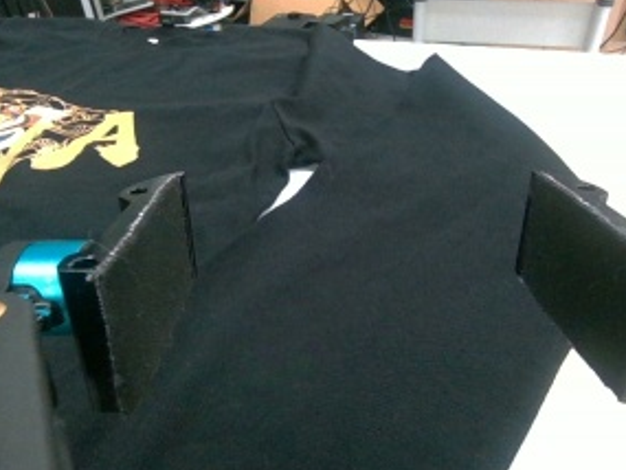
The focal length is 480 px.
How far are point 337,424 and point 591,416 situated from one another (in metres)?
0.070

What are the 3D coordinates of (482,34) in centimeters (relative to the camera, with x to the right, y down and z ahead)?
(62.0, -73.6, 172.2)

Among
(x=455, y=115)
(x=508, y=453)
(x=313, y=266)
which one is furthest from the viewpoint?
(x=455, y=115)

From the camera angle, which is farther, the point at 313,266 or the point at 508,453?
the point at 313,266

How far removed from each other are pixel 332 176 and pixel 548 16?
1.749 m

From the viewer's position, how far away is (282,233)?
0.645ft

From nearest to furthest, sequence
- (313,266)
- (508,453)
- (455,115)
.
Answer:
(508,453) < (313,266) < (455,115)

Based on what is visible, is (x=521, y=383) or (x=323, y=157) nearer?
(x=521, y=383)

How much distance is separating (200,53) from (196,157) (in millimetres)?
195

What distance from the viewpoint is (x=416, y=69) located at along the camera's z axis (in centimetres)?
36.4

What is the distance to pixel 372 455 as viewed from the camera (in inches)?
4.86

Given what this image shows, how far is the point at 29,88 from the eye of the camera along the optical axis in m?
0.366

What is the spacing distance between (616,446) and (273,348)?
97 millimetres

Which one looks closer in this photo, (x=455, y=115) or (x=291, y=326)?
(x=291, y=326)

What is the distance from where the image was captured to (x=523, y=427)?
0.127 meters

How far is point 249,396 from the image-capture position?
0.140 metres

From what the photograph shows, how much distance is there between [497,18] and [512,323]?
5.991 ft

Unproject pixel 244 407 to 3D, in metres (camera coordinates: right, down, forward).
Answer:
(-0.019, 0.049, 0.137)

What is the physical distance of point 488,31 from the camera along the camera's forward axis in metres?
1.710

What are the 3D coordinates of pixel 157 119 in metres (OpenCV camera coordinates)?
(-0.099, -0.073, 0.302)

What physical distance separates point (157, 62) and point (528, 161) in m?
0.314

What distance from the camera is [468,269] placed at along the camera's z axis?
0.579 ft

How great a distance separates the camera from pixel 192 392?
0.142 metres
